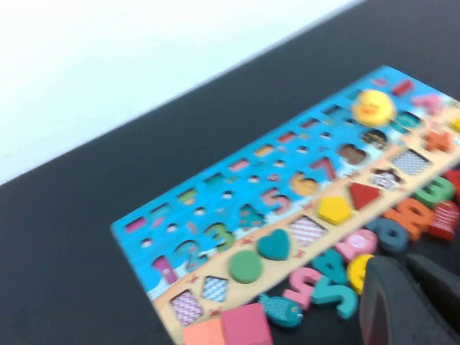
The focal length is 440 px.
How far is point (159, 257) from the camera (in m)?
0.479
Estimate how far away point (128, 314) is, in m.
0.438
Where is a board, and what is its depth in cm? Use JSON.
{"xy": [144, 215], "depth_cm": 52.6}
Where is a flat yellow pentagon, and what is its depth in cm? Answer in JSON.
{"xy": [334, 210], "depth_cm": 47.2}
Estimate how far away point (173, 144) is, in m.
0.613
